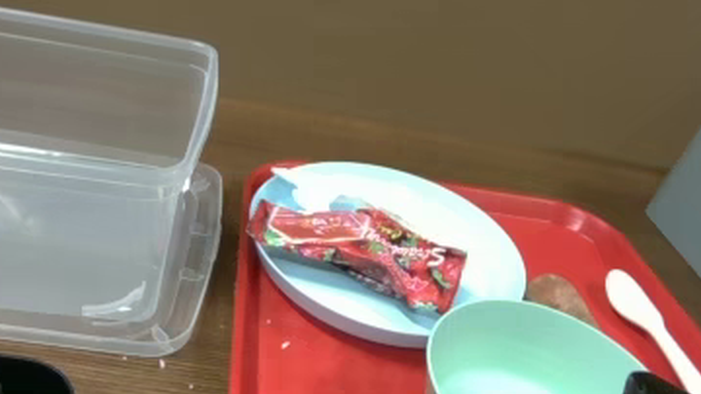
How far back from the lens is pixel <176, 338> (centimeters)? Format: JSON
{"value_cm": 32.3}
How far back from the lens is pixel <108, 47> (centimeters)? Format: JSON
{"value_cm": 40.6}
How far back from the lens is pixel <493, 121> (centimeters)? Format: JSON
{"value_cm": 64.6}
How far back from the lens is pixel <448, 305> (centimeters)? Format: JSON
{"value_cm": 37.2}
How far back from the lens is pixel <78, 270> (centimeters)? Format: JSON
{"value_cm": 30.9}
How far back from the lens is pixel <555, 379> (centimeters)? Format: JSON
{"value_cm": 34.0}
